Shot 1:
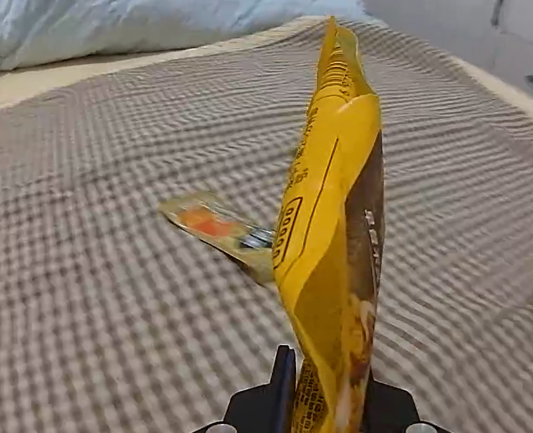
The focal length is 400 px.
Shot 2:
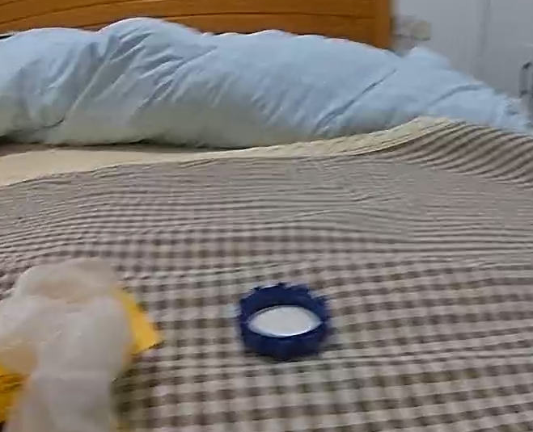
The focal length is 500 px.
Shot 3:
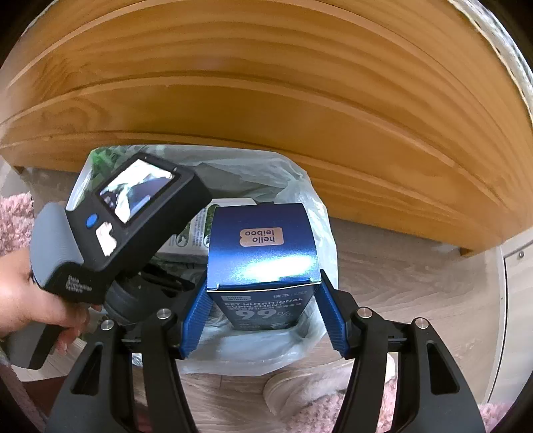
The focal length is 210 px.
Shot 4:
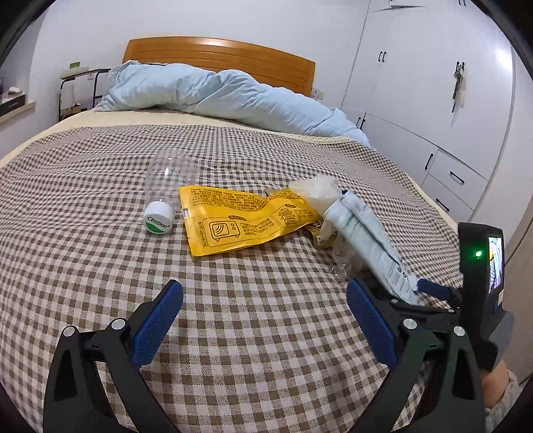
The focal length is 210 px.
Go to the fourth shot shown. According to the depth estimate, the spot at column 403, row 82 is 103.4 cm from the camera.
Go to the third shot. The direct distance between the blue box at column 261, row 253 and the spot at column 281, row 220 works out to 2.3 cm.
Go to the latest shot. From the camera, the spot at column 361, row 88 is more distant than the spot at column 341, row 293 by 132.6 cm.
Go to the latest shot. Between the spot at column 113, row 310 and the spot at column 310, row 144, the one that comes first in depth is the spot at column 113, row 310.
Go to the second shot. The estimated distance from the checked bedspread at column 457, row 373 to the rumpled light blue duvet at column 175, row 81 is 66.0 cm.
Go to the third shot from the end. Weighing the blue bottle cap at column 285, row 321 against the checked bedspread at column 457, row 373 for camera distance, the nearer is the checked bedspread.
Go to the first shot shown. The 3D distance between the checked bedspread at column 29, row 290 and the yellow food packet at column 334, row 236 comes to 27.6 cm.
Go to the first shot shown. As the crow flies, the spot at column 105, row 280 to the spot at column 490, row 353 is 28.0 cm.
